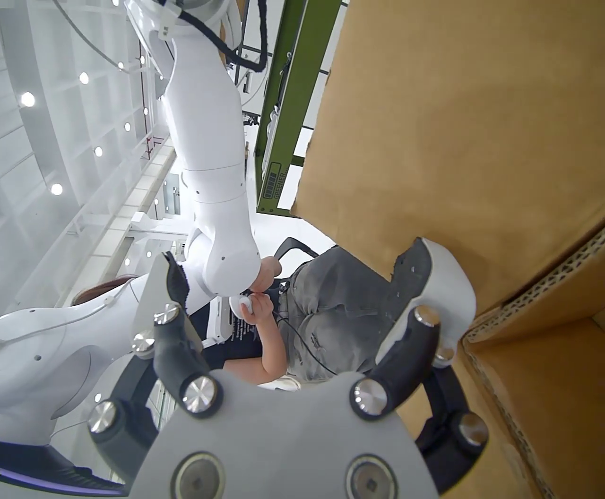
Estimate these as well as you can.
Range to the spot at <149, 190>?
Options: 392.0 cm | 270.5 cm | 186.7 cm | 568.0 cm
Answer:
568.0 cm
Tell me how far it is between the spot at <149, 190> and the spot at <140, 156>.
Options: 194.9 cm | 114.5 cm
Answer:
114.5 cm
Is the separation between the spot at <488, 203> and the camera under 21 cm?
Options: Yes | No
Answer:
Yes
